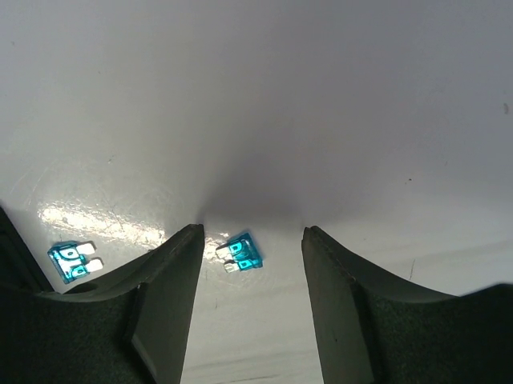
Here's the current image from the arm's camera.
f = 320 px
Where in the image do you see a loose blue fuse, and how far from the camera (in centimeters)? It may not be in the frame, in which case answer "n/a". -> (240, 252), 16cm
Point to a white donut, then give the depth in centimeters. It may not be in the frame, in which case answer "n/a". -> n/a
